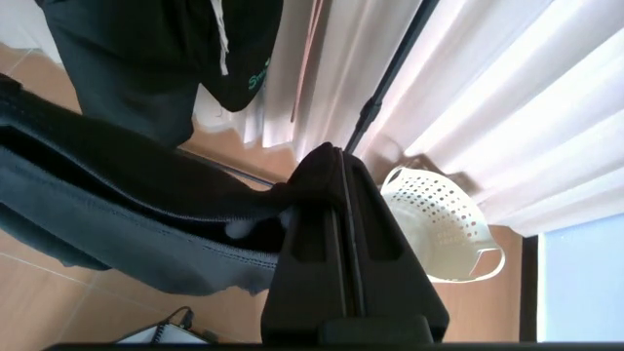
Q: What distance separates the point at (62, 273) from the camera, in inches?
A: 45.7 in
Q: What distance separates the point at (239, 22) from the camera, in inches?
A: 24.6 in
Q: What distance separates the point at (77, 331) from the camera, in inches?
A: 43.3 in
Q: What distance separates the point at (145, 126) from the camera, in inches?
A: 24.0 in
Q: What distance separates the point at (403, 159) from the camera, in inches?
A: 48.5 in
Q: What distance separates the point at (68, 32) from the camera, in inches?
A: 15.4 in
